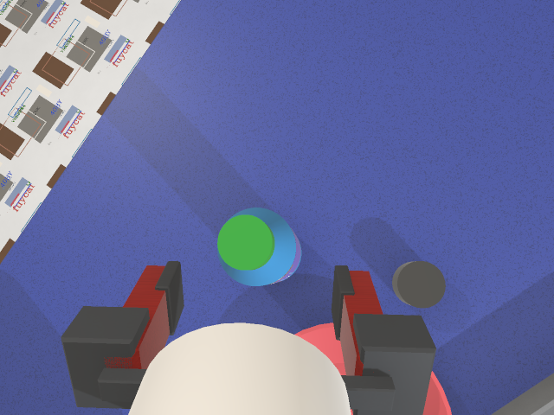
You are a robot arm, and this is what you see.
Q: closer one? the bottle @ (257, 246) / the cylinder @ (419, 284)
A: The bottle
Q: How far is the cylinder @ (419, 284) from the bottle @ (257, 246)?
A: 15.0 centimetres
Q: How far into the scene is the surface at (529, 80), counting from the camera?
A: 35.5 centimetres
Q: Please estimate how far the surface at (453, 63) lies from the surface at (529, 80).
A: 6.2 centimetres
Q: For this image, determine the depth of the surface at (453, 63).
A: 36.3 centimetres
